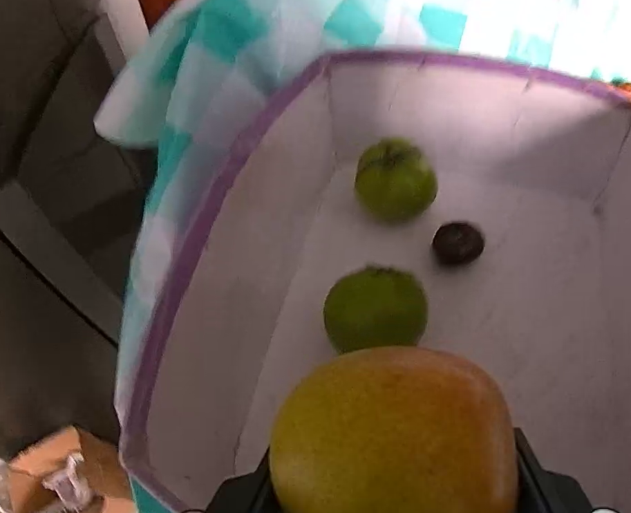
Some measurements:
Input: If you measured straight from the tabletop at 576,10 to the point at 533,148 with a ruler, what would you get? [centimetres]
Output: roughly 27.1 centimetres
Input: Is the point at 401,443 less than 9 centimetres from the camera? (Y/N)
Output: Y
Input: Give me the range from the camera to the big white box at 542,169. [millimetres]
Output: Approximately 319 millimetres.
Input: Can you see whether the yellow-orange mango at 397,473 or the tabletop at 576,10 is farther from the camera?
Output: The tabletop is further away.
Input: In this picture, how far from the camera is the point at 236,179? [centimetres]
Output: Depth: 24.0 centimetres.
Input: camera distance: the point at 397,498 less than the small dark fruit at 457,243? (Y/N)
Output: Y
